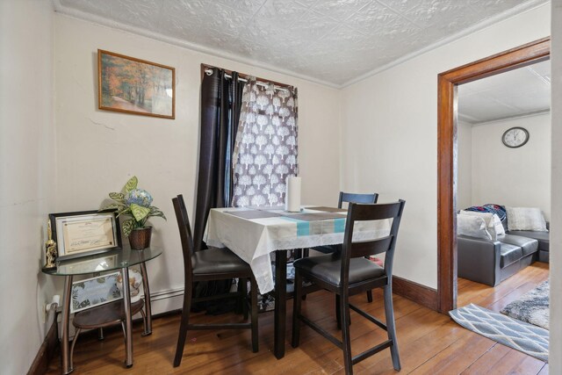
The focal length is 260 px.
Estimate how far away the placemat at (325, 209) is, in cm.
217.0
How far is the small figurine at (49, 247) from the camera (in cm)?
147.7
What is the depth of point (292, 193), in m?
1.916
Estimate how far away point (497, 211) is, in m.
4.121
